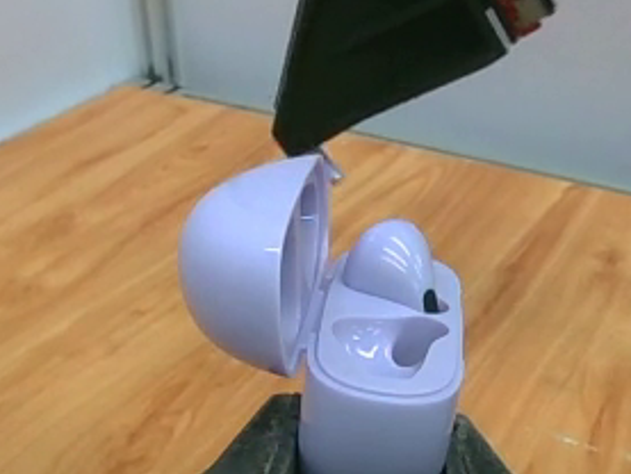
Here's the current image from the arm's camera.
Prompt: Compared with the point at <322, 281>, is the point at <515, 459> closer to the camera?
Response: Nope.

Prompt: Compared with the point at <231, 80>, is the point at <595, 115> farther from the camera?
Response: Nope.

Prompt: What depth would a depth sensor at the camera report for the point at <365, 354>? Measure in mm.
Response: 113

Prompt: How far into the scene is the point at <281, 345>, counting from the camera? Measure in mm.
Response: 107

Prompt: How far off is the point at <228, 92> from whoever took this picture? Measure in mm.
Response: 955

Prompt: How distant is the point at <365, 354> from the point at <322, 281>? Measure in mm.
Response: 17

